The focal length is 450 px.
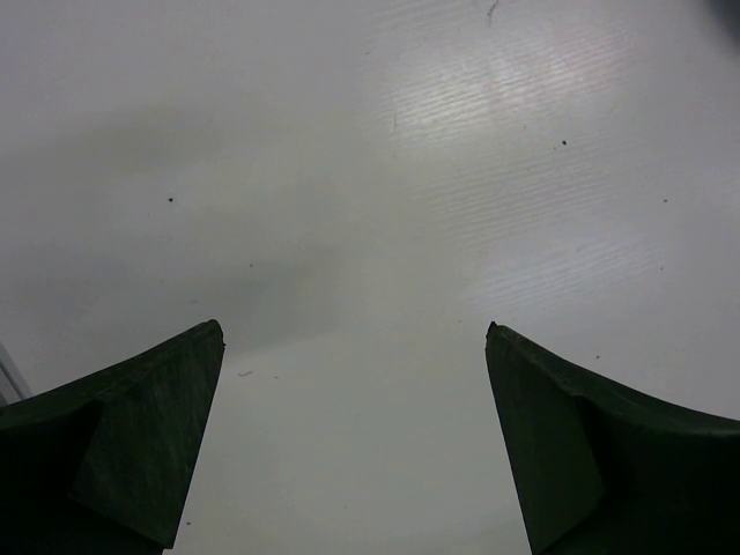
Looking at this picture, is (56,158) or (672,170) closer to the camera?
(56,158)

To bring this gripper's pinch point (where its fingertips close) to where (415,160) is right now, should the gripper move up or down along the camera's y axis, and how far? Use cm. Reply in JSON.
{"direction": "up", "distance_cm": 9.2}

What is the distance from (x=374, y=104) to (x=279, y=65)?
0.191ft

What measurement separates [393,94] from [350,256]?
0.337 feet

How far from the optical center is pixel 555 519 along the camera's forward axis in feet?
0.310

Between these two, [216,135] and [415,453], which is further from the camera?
[415,453]

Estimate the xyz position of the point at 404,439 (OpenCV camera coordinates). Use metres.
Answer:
(0.023, 0.125, 0.348)

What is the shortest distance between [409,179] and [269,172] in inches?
3.40

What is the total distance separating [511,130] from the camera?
283 millimetres

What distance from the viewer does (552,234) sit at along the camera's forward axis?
309 millimetres

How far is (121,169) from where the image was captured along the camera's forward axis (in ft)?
0.866

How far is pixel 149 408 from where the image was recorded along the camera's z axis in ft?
0.332

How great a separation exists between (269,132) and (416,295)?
5.54 inches

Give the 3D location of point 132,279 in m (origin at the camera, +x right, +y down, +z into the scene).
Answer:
(-0.153, 0.001, 0.285)

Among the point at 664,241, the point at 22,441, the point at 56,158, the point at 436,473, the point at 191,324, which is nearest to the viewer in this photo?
the point at 22,441

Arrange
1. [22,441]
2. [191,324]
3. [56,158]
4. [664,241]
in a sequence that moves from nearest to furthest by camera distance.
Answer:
[22,441] → [56,158] → [191,324] → [664,241]

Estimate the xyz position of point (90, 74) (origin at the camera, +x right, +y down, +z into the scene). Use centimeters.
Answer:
(-15.6, -11.2, 24.7)

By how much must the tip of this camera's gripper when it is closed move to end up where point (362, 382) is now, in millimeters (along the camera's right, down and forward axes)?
(-2, 57, 179)

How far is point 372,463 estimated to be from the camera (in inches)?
13.85

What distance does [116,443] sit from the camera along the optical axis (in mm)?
88

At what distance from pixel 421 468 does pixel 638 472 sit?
0.319 meters

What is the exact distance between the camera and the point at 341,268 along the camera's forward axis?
11.78 inches

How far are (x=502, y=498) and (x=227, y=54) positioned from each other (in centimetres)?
38.6

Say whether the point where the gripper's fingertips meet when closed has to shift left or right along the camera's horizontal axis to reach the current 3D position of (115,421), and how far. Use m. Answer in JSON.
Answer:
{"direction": "left", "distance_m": 0.044}

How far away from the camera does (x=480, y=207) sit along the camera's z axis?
297 mm

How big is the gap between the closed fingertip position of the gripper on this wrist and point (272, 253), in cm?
15.7

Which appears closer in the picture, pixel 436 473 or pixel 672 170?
pixel 672 170
